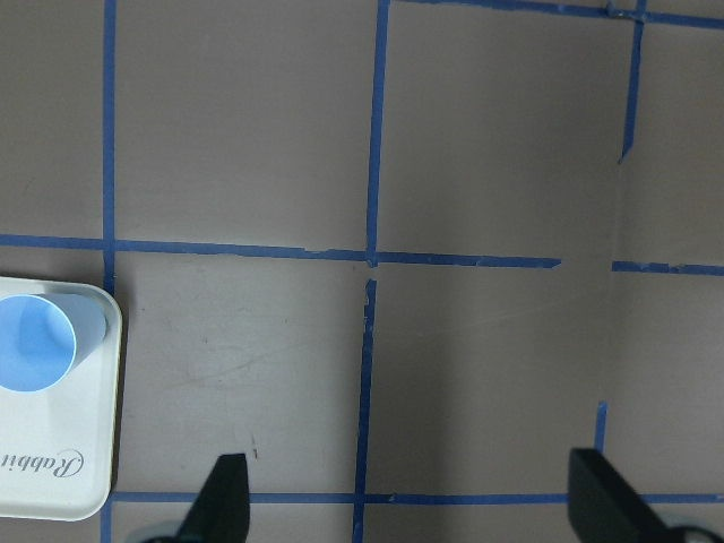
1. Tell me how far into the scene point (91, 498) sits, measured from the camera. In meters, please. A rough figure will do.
0.49 m
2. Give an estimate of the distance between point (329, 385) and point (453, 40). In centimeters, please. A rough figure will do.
34 cm
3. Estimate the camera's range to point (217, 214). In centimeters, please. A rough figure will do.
48 cm
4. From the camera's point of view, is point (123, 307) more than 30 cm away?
Yes
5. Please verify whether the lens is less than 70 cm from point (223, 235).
Yes
